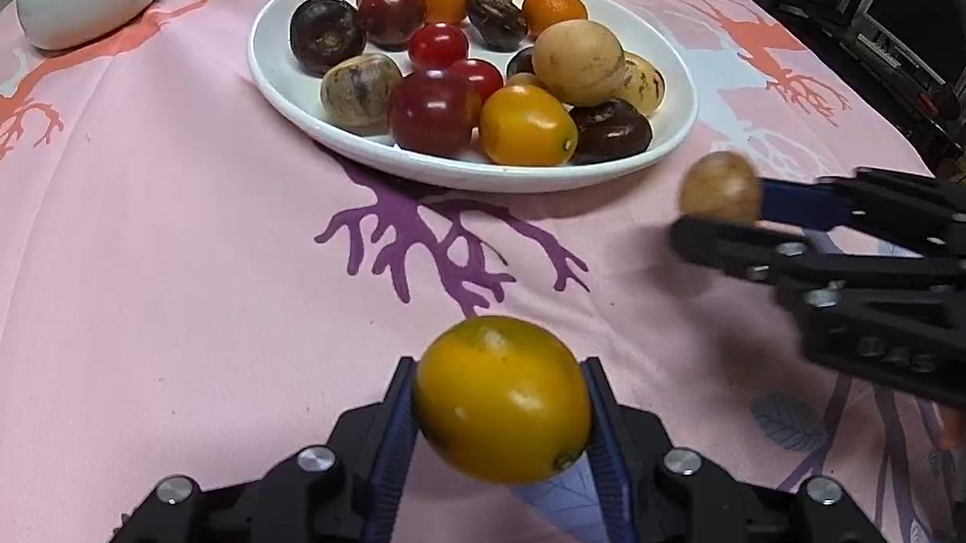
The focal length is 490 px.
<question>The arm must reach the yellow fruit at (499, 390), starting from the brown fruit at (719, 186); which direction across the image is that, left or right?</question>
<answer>left</answer>
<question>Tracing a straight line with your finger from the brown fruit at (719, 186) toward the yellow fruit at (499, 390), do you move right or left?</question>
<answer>left</answer>
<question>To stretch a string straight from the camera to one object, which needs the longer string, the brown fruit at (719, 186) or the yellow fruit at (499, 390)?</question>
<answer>the brown fruit</answer>
